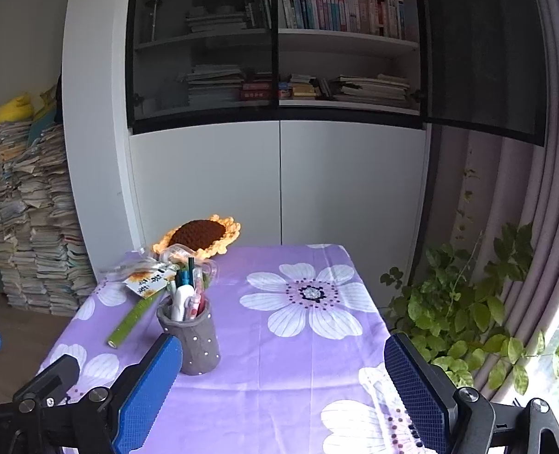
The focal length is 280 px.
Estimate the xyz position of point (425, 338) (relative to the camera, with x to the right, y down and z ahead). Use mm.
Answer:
(388, 285, 636)

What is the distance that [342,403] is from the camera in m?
0.30

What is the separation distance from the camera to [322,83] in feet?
3.27

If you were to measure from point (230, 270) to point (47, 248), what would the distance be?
108.6cm

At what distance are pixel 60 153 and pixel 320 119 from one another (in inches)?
38.98

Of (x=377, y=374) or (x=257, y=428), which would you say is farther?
(x=377, y=374)

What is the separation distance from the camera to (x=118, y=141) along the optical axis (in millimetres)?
813

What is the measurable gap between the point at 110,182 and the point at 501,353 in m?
1.26

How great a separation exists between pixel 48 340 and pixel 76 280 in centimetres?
36.3

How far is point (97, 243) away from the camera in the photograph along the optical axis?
92.8cm

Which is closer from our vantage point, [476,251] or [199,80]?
[476,251]

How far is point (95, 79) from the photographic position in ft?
2.32

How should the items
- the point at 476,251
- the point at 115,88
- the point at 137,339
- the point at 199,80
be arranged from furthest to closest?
the point at 199,80, the point at 115,88, the point at 476,251, the point at 137,339

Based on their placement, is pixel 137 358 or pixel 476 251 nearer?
pixel 137 358

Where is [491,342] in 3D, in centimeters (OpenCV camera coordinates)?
(52.9, 26.9, 51.6)

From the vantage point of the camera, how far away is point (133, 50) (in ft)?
2.47

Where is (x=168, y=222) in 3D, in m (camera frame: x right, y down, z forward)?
(-0.402, -0.023, 0.980)

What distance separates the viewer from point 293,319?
457mm

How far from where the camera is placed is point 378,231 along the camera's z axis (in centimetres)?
102.3

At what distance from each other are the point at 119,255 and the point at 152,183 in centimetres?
30.2

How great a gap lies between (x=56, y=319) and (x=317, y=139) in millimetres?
1525

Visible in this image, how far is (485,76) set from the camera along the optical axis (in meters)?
0.55

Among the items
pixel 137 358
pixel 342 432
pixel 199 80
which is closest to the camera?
pixel 342 432
